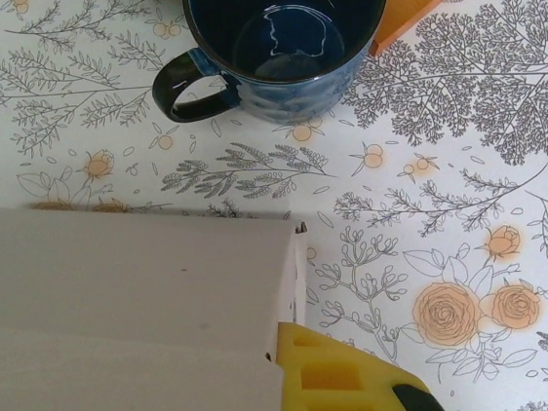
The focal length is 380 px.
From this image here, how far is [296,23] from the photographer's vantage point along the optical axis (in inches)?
9.19

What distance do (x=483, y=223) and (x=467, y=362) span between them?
0.085 metres

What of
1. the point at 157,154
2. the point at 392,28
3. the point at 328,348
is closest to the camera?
the point at 328,348

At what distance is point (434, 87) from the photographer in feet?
0.785

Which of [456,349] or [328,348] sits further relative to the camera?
[456,349]

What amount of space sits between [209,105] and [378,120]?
106 millimetres

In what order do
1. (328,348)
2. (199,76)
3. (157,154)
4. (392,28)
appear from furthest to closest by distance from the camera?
(157,154)
(392,28)
(199,76)
(328,348)

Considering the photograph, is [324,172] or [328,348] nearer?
[328,348]

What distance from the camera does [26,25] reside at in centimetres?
25.8

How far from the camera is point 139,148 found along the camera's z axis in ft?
0.819

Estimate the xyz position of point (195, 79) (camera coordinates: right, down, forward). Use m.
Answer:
(-0.035, -0.057, 0.170)

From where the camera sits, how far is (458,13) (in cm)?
24.0

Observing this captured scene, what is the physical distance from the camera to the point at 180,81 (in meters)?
0.169

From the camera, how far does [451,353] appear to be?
23.3cm

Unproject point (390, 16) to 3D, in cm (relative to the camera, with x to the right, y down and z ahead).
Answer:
(6.9, -11.3, 22.5)

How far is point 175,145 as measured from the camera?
9.78 inches

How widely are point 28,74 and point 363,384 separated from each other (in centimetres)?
29.3

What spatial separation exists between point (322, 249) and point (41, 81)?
0.223 meters

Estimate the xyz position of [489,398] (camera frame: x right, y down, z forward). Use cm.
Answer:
(12.9, 11.6, 23.0)

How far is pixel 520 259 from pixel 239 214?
0.174m

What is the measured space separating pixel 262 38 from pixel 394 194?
12.8 centimetres

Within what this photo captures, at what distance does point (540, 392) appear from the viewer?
9.00 inches

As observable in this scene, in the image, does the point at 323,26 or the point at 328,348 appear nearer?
the point at 328,348
